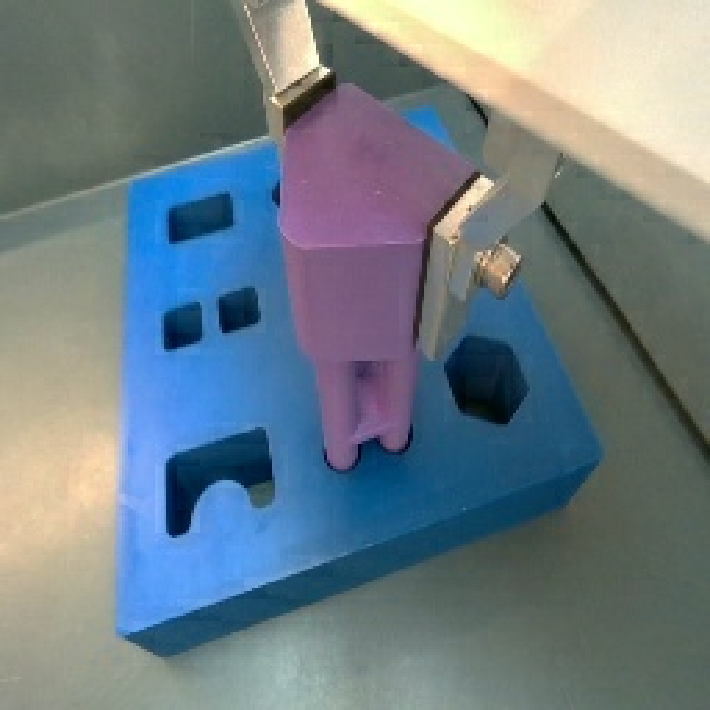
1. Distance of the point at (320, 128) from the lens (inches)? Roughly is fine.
5 inches.
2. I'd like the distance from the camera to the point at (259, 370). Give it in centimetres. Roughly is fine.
23 centimetres.
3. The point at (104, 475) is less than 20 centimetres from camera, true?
No.
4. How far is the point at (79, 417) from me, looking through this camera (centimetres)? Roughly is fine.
28 centimetres.
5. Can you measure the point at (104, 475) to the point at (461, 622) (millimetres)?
215 millimetres.
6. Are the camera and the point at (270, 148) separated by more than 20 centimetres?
Yes.
